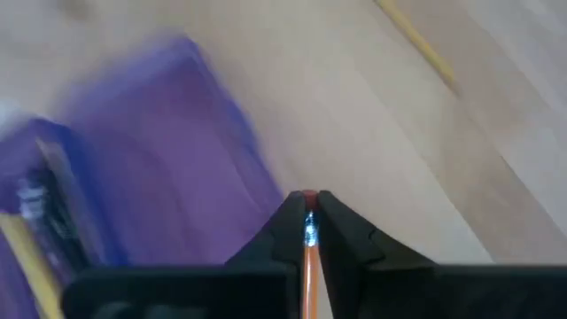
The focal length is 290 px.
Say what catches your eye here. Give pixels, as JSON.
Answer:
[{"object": "orange pencil", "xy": [309, 258]}]

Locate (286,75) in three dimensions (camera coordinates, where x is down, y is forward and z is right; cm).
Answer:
(-7.2, 24.8, 0.4)

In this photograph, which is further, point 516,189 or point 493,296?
point 516,189

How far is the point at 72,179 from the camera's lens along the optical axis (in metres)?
0.265

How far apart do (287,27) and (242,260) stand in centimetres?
24.0

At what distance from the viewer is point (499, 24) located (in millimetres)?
220

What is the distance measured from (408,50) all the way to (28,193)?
1.205ft

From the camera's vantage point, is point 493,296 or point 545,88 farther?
point 545,88

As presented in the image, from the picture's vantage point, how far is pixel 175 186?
0.249m

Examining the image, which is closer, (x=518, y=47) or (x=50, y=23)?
(x=518, y=47)

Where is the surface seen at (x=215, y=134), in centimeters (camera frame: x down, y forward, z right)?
(-2.2, 25.0, -5.8)

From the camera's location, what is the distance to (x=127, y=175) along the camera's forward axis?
0.257m

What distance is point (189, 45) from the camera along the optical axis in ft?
0.879

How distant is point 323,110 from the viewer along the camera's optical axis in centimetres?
23.7

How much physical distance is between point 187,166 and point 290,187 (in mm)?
92

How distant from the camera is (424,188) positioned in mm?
210

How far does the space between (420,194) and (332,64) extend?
0.411 feet

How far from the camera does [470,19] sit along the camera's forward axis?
0.225 m
